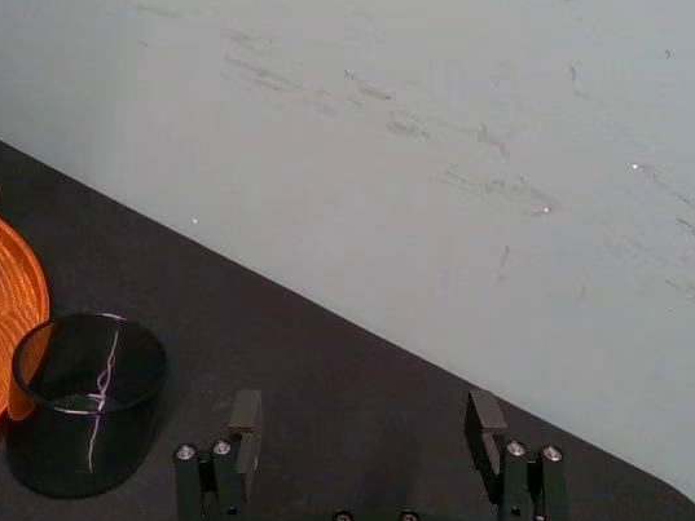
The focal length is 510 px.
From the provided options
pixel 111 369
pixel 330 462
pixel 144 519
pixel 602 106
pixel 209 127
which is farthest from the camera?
pixel 209 127

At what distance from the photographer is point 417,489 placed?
31.1cm

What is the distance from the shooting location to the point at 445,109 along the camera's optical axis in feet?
1.195

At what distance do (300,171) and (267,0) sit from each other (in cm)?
13.0

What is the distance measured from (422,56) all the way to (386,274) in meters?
0.172

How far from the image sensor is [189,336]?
1.162 feet

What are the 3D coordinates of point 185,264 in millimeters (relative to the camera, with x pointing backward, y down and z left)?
(-426, 3, 135)

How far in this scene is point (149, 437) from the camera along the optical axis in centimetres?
26.5

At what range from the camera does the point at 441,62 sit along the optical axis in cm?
35.4

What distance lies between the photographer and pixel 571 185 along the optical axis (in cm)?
35.6

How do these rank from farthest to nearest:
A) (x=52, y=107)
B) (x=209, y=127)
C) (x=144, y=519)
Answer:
(x=52, y=107) → (x=209, y=127) → (x=144, y=519)

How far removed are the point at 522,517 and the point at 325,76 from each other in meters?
0.327

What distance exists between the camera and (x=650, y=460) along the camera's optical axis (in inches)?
16.14

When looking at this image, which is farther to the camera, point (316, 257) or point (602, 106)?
point (316, 257)

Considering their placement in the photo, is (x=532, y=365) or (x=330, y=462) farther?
(x=532, y=365)

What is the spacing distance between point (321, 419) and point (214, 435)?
7.2cm

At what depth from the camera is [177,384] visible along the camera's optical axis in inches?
12.39

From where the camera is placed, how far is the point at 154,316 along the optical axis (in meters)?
0.359

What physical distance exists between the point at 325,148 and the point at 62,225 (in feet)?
0.733

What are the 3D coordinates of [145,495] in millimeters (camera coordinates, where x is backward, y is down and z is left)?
(-248, 115, 98)

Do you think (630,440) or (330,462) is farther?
(630,440)

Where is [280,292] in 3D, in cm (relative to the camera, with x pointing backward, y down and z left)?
(-44.1, 2.8, 5.8)

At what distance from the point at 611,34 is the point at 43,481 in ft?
1.308
